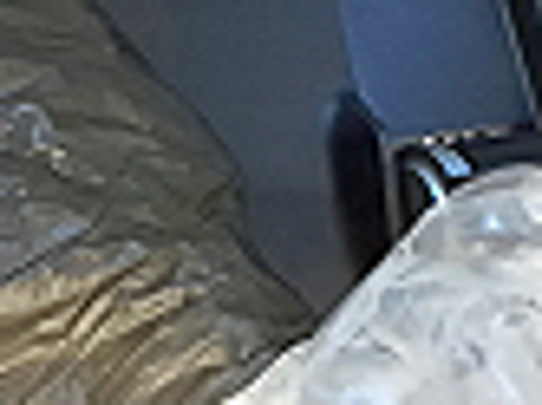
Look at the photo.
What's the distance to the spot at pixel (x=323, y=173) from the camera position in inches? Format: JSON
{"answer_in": 17.5}
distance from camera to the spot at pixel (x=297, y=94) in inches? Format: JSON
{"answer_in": 17.7}
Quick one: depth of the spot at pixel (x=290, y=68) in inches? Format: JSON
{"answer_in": 17.8}
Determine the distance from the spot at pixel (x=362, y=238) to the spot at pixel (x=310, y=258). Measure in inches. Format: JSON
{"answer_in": 1.7}
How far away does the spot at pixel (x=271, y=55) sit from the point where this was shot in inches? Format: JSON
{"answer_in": 17.7}
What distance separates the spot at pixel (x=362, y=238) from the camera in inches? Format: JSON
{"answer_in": 17.4}
